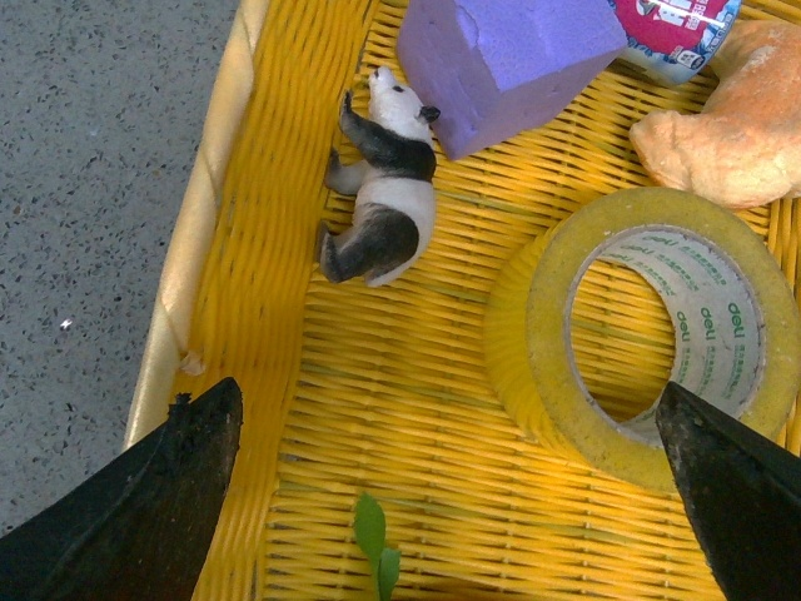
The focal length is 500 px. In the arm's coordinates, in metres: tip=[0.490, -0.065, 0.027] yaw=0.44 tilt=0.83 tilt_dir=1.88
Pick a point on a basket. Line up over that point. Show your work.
Basket: pixel (371, 397)
Going straight down, the gripper lands at: (382, 429)
Offset right in the picture: about -0.006 m
Offset up in the picture: about 0.013 m
Picture right, in the arm's axes = (cos(yaw), sin(yaw)) = (cos(0.44), sin(0.44)) = (0.905, 0.426)
Picture up, in the arm's axes = (-sin(yaw), cos(yaw)) = (-0.426, 0.905)
Move = offset right * picture right + offset up * picture up = -0.006 * (0.905, 0.426) + 0.013 * (-0.426, 0.905) = (-0.011, 0.009) m
New position = tip + move = (0.490, -0.065) + (-0.011, 0.009) = (0.479, -0.056) m
Distance to move = sqrt((-0.011)^2 + 0.009^2) = 0.014 m
Lined up before the move (within 0.02 m)? 0.014 < 0.02, so yes
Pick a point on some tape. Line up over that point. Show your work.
Tape: pixel (721, 287)
Going straight down, the gripper lands at: (382, 429)
Offset right in the picture: about 0.129 m
Offset up in the picture: about 0.055 m
Picture right, in the arm's axes = (cos(yaw), sin(yaw)) = (cos(0.44), sin(0.44)) = (0.905, 0.426)
Picture up, in the arm's axes = (-sin(yaw), cos(yaw)) = (-0.426, 0.905)
Move = offset right * picture right + offset up * picture up = 0.129 * (0.905, 0.426) + 0.055 * (-0.426, 0.905) = (0.093, 0.105) m
New position = tip + move = (0.490, -0.065) + (0.093, 0.105) = (0.583, 0.040) m
Distance to move = sqrt(0.093^2 + 0.105^2) = 0.140 m
Lined up before the move (within 0.02 m)? 0.140 >= 0.02, so no
